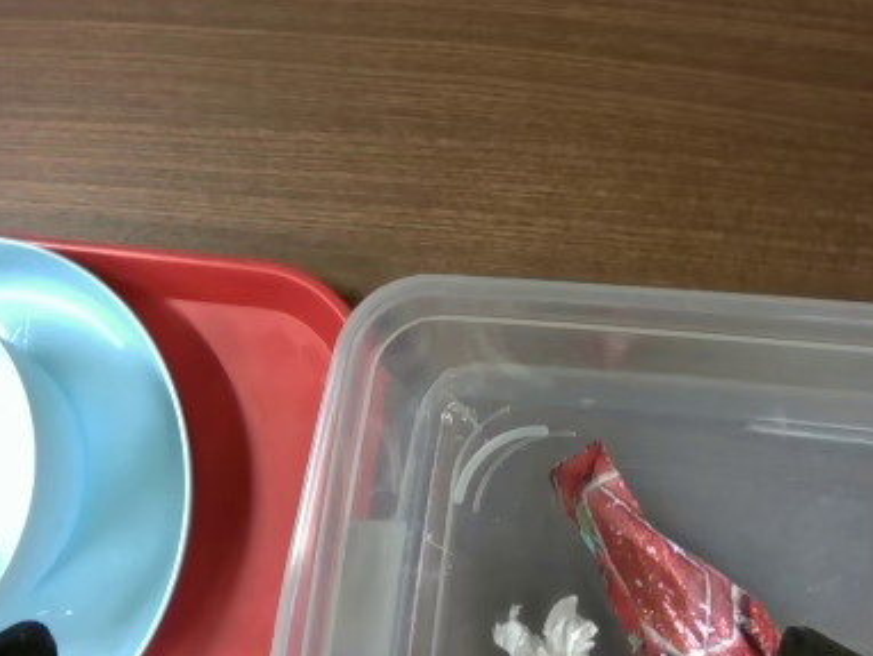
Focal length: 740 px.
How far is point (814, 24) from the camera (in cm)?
25.9
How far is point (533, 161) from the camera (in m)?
0.265
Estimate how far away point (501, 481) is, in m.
0.244
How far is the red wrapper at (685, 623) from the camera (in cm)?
21.4
